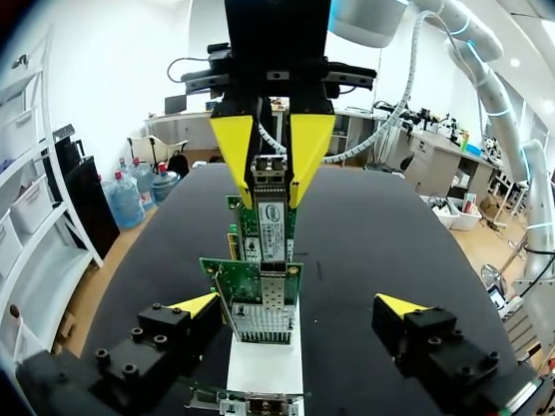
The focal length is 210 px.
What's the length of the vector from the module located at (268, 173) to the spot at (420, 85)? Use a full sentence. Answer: Between the module located at (268, 173) and the spot at (420, 85), the distance is 129.8 in.
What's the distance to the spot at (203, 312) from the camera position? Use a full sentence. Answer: The spot at (203, 312) has a depth from the camera of 3.3 in.
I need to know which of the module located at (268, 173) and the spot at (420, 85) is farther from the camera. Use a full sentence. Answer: Ranking the module located at (268, 173) and the spot at (420, 85) by depth, the farther comes out as the spot at (420, 85).
